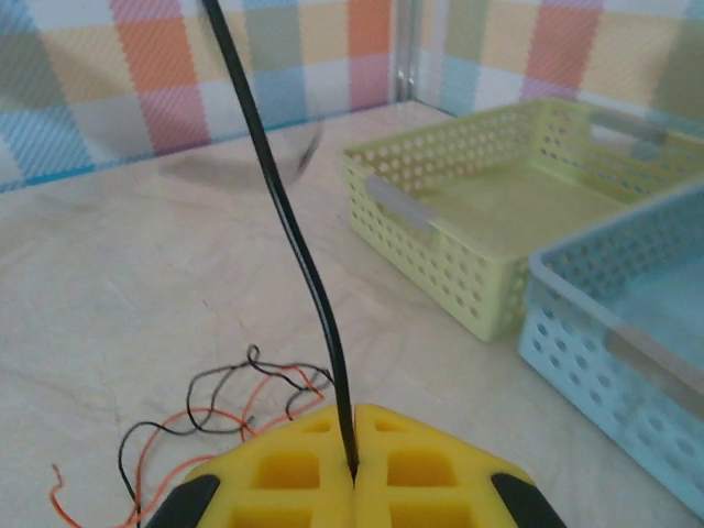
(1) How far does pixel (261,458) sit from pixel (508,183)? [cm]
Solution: around 49.1cm
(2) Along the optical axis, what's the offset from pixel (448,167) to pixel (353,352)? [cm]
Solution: around -16.3cm
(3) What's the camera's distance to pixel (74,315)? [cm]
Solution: around 35.1cm
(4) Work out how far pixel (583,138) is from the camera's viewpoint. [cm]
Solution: around 47.2cm
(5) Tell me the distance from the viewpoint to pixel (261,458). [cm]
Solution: around 6.9cm
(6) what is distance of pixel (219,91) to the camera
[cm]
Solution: around 66.3cm
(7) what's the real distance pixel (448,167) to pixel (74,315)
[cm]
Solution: around 38.5cm
